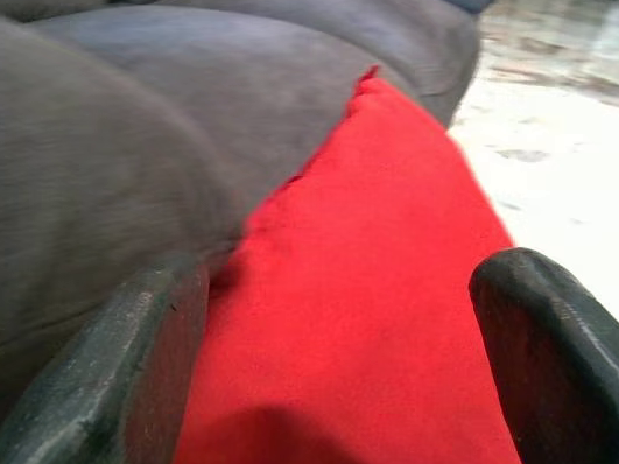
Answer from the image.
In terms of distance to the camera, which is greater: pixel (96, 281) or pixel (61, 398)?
Farther: pixel (96, 281)
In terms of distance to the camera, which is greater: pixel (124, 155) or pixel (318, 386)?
Farther: pixel (318, 386)
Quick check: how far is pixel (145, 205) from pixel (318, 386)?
0.10 m or so.
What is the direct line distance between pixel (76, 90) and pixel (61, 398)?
It comes to 0.11 m.
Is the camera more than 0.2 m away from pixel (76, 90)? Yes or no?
no
